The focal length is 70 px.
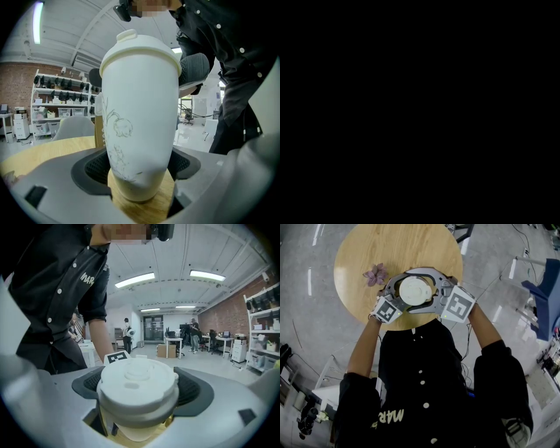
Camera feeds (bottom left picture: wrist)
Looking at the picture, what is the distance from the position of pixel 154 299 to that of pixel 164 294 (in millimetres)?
714

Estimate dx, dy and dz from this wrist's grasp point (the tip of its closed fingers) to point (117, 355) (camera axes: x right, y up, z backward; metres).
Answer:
(-0.063, -0.017, -0.103)

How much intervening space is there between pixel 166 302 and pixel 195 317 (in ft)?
9.682

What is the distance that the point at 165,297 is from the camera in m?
3.214

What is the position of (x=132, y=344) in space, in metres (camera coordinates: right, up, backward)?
(-0.366, -0.668, -3.998)

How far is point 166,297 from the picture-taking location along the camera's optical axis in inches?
124.79

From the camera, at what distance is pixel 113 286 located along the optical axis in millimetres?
2349

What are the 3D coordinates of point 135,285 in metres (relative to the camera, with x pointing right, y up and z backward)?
(-0.104, 1.991, -2.410)

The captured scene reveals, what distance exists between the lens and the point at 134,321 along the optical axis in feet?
14.374

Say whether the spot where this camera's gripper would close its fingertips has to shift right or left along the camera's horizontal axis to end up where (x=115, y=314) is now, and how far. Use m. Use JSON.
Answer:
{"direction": "left", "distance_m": 1.571}

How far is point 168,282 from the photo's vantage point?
2.064 m

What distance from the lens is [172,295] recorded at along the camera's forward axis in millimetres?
2909

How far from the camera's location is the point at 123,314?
162.51 inches

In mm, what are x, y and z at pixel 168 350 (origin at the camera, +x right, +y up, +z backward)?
(1204, -691, -2512)

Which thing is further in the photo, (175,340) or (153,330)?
(153,330)

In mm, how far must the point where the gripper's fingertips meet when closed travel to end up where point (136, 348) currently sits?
4442

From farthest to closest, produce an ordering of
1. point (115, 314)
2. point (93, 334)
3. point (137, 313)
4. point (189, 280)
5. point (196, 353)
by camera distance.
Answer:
point (137, 313) → point (115, 314) → point (196, 353) → point (189, 280) → point (93, 334)

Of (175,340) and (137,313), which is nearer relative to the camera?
(175,340)

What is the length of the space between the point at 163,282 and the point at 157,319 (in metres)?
3.482

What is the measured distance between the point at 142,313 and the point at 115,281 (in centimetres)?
394.3

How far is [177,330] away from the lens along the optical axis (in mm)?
3868

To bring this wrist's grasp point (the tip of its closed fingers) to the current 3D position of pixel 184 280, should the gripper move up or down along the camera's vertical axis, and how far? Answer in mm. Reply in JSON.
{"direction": "up", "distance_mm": 2035}

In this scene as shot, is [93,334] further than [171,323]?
No

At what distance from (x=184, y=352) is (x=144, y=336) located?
3.540m

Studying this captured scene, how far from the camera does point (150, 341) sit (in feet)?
18.722

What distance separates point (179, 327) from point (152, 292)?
3.557 meters

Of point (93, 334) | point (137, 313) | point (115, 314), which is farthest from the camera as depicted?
point (137, 313)
